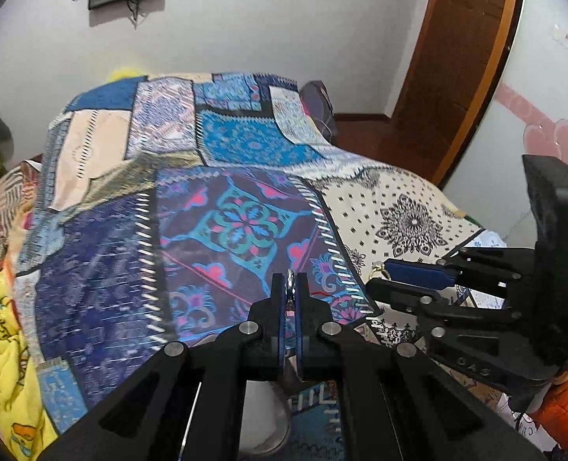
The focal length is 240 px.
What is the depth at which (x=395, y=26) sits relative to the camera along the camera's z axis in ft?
4.048

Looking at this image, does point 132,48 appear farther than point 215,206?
Yes

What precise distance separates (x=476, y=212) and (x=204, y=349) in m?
1.278

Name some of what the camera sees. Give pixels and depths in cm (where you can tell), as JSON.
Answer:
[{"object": "silver ring", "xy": [289, 281]}, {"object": "patchwork bedspread", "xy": [247, 218], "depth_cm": 26.2}]

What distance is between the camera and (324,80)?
1.484 meters

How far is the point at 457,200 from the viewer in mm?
1022

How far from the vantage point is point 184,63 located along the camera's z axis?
1016 mm

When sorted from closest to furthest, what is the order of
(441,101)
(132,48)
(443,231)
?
(443,231) < (132,48) < (441,101)

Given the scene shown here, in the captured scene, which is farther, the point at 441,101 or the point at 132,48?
the point at 441,101

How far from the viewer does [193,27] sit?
0.864m

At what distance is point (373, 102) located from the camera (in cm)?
183.3

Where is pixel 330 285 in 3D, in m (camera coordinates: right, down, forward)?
(0.050, 0.059, 0.253)

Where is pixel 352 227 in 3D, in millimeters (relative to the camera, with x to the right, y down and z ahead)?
(87, -3, 298)

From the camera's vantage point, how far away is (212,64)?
109.3cm

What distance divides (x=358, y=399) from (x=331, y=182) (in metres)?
0.316

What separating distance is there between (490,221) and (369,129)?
4.499 feet

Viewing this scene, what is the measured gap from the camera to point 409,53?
1.428 metres

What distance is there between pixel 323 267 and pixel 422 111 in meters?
2.007
